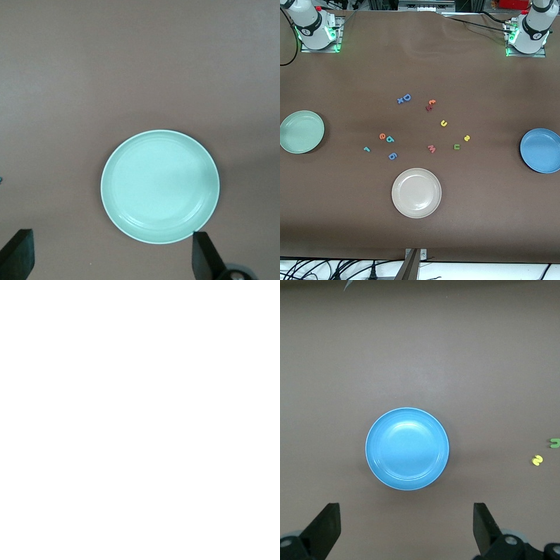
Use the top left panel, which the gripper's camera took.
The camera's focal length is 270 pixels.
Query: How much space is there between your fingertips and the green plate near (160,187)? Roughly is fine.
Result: About 0.32 m.
